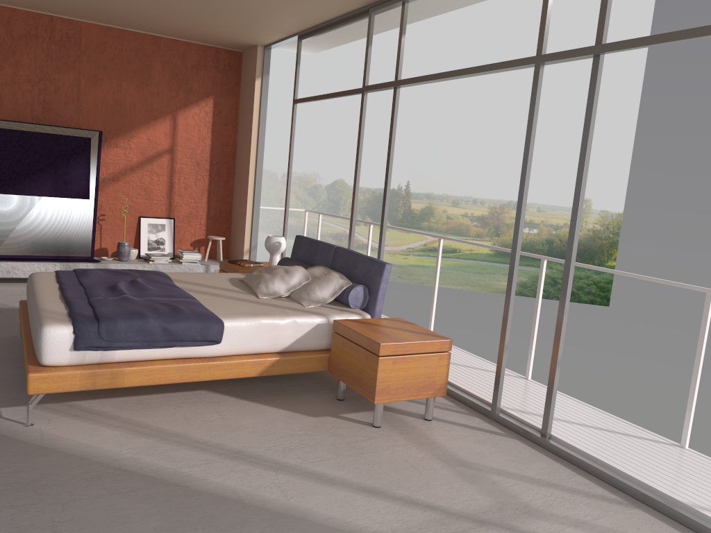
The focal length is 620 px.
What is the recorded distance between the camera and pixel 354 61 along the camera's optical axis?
2441cm

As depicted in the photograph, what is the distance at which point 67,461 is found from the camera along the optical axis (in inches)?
122

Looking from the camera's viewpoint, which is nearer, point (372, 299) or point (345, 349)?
point (345, 349)

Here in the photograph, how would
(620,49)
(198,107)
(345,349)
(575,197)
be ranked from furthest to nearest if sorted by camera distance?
(198,107)
(345,349)
(575,197)
(620,49)

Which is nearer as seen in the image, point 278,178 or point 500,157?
point 500,157

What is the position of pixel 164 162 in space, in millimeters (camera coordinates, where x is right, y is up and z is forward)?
(-2529, 1387, 8170)

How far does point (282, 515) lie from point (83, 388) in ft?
5.04

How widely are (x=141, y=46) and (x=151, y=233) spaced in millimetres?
2375

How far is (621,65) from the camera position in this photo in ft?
74.6

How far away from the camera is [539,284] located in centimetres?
488

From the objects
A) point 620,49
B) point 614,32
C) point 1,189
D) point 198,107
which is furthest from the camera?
point 614,32

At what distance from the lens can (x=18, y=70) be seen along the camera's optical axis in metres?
7.19

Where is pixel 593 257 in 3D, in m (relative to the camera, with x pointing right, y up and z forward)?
(9.15, 0.33, 23.70)

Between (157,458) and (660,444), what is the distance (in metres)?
3.02

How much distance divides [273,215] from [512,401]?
22.0 m

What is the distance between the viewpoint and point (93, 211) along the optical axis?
24.3 feet

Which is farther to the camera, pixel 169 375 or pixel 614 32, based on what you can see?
pixel 614 32

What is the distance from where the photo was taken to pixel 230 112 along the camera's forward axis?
8492 mm

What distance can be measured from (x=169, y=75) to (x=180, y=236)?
2.11 metres

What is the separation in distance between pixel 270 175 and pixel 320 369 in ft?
72.0

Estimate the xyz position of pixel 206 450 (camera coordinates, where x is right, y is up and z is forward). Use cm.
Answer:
(-82, -101, 338)

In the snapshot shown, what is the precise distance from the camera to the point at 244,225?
8287 millimetres

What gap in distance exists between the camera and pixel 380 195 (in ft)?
81.5
